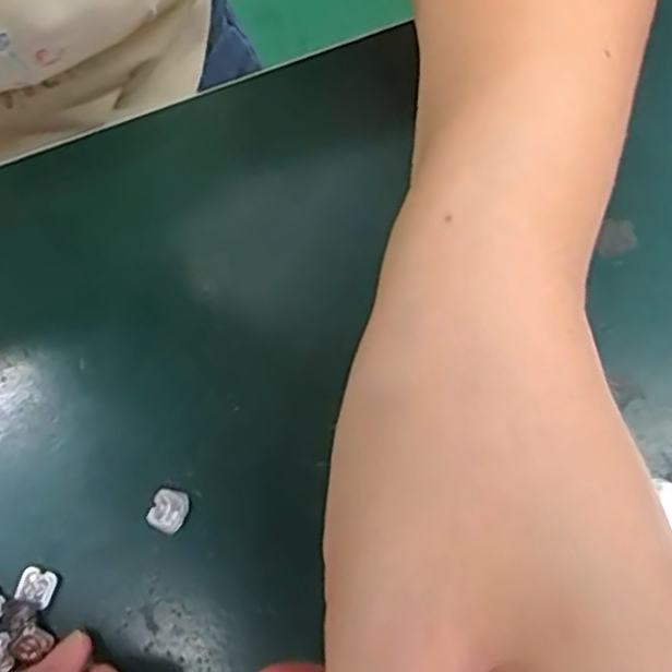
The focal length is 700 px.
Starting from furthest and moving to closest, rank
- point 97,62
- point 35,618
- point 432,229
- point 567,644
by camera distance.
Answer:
point 97,62 > point 35,618 > point 432,229 > point 567,644

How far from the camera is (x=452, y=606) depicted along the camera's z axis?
9.8 cm

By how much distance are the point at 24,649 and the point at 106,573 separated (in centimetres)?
2.8

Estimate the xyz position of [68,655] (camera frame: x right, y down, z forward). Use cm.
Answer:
(-7.2, 8.5, 18.6)

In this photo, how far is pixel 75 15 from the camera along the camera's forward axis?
213mm

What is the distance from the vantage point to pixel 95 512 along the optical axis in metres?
0.209

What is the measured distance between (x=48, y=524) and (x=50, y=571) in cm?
1.4

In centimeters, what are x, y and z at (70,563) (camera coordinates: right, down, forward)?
(-7.7, 6.6, 20.2)

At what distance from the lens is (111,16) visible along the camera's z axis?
22.6 centimetres

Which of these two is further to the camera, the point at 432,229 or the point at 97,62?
the point at 97,62

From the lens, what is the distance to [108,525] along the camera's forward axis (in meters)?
0.208

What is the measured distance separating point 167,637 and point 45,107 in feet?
0.702

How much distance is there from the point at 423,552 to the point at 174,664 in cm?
12.7

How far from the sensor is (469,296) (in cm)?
11.2

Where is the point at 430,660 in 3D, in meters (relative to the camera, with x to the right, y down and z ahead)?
(0.013, 0.046, 0.099)

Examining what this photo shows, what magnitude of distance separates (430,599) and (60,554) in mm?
142

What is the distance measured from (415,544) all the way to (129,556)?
0.432 ft

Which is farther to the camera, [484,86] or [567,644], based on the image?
[484,86]

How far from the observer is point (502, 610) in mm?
98

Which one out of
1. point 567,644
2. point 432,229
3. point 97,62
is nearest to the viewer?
point 567,644

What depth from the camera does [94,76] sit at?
0.290 metres

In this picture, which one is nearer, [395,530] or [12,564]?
[395,530]

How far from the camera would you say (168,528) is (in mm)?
204
